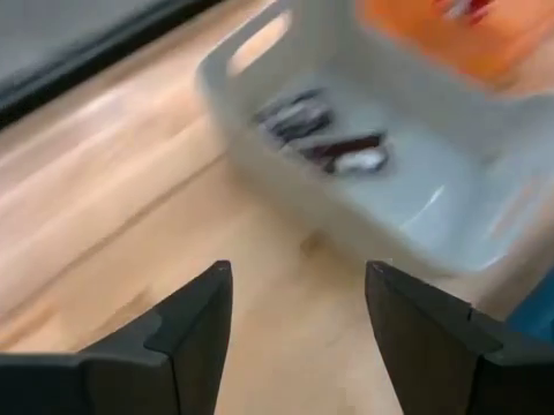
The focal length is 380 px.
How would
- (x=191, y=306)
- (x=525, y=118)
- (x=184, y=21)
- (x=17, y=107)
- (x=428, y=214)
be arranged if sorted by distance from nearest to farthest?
(x=191, y=306), (x=525, y=118), (x=428, y=214), (x=17, y=107), (x=184, y=21)

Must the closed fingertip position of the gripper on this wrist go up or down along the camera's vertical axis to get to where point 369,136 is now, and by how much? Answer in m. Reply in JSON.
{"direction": "up", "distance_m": 0.072}

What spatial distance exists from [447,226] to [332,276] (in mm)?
89

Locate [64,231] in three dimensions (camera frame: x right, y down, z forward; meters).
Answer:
(-0.150, 0.017, 0.258)

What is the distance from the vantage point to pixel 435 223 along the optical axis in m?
0.264

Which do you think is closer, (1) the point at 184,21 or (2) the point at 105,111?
(2) the point at 105,111

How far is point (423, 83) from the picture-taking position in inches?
10.57

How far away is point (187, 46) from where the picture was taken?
33.3 centimetres

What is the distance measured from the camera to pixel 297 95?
1.005 ft

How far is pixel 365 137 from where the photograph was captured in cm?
27.6

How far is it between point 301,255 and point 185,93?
0.551ft

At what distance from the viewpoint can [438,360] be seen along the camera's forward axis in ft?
0.229

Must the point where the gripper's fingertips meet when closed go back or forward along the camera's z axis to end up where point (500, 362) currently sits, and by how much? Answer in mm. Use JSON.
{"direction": "back", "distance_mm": 54}

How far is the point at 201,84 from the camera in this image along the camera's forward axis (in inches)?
8.42

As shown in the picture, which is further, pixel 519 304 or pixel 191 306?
pixel 519 304

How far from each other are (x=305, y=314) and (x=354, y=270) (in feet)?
0.146

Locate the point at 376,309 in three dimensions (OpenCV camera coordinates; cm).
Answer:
(2.6, 2.6, 9.7)

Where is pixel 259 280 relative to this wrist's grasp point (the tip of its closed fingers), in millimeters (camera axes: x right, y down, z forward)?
(-19, 28, 138)

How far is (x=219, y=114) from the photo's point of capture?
0.220 meters

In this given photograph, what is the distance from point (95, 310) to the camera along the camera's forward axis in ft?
0.775

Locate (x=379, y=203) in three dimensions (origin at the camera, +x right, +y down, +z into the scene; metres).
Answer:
(0.073, -0.003, 0.269)

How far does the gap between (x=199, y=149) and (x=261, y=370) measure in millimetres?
165

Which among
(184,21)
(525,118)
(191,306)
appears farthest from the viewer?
(184,21)

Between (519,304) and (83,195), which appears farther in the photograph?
(83,195)

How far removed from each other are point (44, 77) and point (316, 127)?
223mm

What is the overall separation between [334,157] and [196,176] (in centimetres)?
10.2

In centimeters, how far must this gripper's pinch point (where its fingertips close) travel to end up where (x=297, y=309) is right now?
13.8
